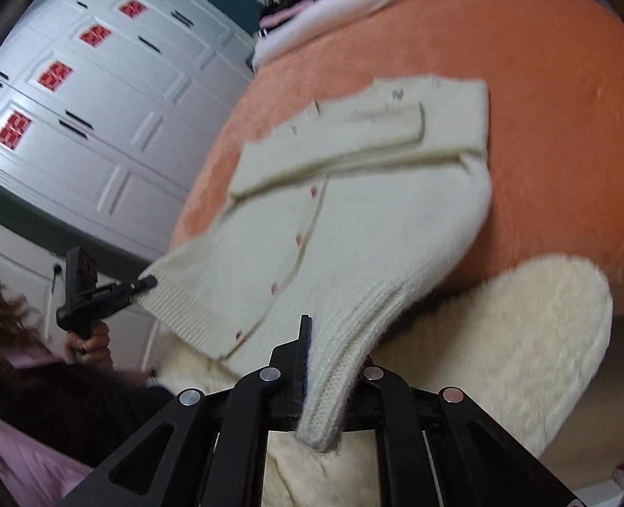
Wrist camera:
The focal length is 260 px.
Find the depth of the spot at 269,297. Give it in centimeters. 29.2
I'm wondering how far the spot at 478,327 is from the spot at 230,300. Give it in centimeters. 30.3
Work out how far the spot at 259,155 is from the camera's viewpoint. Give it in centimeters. 52.1
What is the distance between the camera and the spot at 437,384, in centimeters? 18.6
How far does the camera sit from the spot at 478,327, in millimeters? 186
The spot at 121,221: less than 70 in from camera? yes
